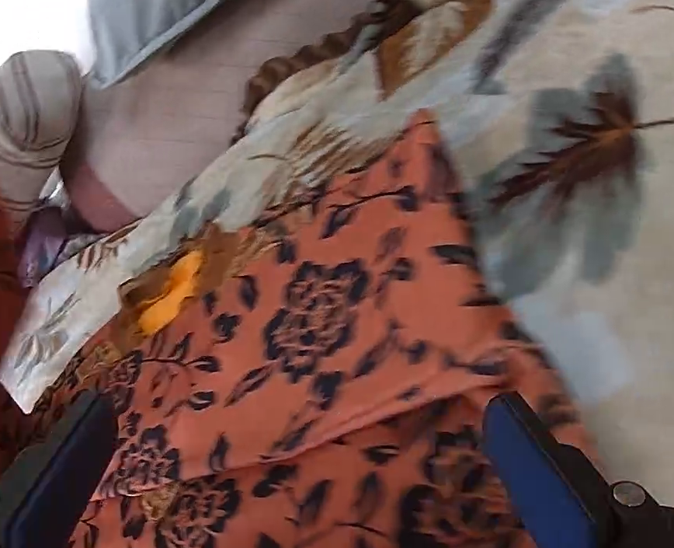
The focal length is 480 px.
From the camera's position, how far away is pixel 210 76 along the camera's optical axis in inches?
20.20

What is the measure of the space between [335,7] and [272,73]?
4.05 inches

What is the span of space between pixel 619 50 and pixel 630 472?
9.98 inches

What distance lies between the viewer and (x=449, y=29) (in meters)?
0.399

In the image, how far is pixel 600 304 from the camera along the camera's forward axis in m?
0.182

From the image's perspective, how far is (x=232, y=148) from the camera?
52.6 cm

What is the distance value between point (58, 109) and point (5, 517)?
23.36 inches

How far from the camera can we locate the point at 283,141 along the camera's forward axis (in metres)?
0.458

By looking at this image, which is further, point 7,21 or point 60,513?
point 7,21

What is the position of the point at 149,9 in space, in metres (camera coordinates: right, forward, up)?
(-0.191, 0.416, 0.276)

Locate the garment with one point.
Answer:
(327,409)

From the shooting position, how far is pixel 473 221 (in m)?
0.258

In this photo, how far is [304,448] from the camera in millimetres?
207

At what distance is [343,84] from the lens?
0.448 meters

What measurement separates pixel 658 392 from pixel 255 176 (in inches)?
15.53

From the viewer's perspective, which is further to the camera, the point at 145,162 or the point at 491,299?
the point at 145,162

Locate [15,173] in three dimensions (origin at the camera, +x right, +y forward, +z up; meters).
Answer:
(-0.385, 0.471, 0.119)

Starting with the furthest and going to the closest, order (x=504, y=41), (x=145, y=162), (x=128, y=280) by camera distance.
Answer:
(x=145, y=162)
(x=128, y=280)
(x=504, y=41)
